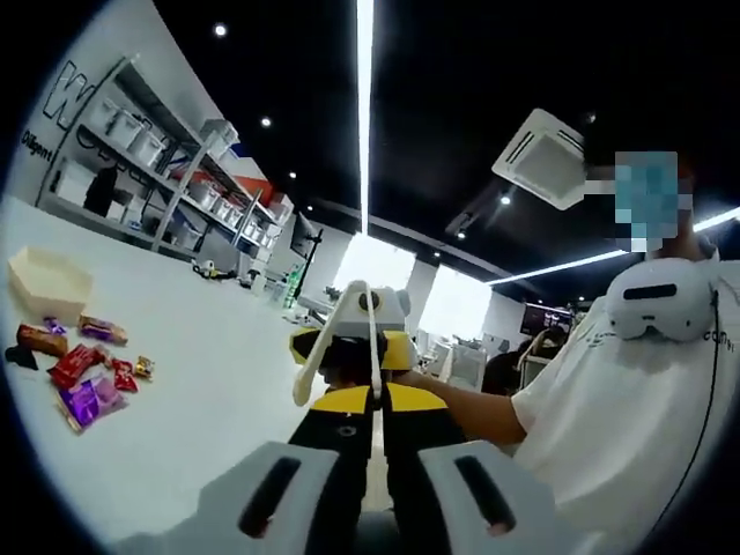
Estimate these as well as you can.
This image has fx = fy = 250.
farthest of point (211, 413) and point (245, 296) - point (245, 296)
distance point (245, 296) to point (424, 121) - 7.8 feet
closer to camera (point (424, 121) vs point (569, 261)) - point (424, 121)
point (550, 171) distance from point (569, 261) - 9.1 feet
measured depth of point (453, 135) - 7.3 feet
point (550, 171) observed depth - 5.3 feet
depth to point (350, 174) - 12.3 feet
point (211, 413)–point (350, 174) distance - 13.2 feet
